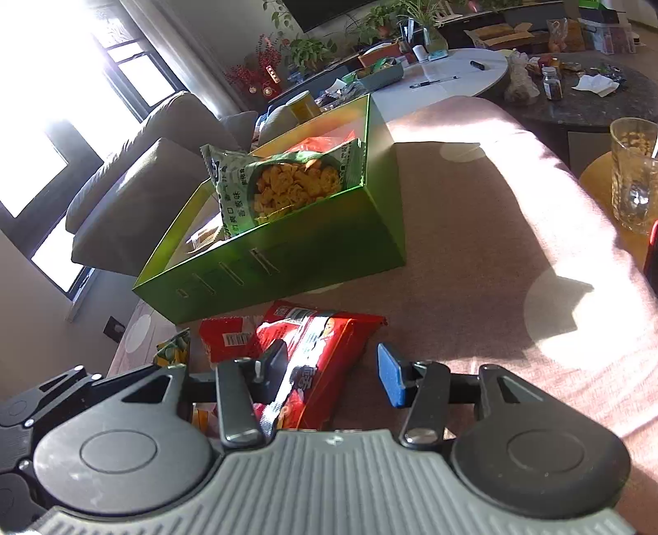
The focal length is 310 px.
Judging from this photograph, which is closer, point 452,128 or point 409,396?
point 409,396

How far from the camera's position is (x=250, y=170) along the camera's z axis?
0.643 feet

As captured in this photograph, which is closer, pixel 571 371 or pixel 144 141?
pixel 571 371

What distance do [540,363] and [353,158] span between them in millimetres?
158

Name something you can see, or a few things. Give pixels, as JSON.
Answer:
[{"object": "drinking glass", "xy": [635, 173]}]

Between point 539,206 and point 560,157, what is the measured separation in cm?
58.3

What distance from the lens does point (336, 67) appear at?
1911 millimetres

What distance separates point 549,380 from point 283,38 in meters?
2.619

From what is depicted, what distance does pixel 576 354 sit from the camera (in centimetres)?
10.9

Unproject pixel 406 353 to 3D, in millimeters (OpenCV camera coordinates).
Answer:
(42, 45, 164)

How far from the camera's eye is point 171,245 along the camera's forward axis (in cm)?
34.7

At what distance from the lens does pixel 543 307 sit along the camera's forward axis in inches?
5.29

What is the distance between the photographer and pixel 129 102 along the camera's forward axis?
4.634ft

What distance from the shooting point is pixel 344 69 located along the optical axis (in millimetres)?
1921

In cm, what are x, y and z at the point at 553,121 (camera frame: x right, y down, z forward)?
(49.8, -34.1, 48.7)

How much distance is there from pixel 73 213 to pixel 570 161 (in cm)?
132.0

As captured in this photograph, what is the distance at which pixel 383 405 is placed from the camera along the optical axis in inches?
5.92

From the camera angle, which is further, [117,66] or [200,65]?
[200,65]
